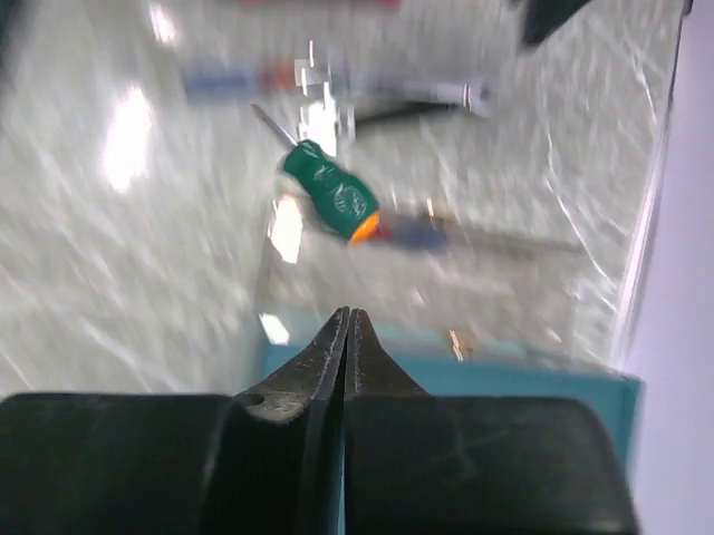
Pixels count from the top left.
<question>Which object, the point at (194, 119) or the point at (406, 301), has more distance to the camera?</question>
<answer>The point at (406, 301)</answer>
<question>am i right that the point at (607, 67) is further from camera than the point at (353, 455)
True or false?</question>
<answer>True</answer>
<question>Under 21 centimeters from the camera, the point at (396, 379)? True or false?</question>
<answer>True</answer>
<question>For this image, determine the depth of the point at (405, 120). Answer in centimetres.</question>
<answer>~47.9 centimeters</answer>
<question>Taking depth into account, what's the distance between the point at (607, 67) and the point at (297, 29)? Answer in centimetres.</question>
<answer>~40.6 centimeters</answer>
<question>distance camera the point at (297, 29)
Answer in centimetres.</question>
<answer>~44.6 centimeters</answer>
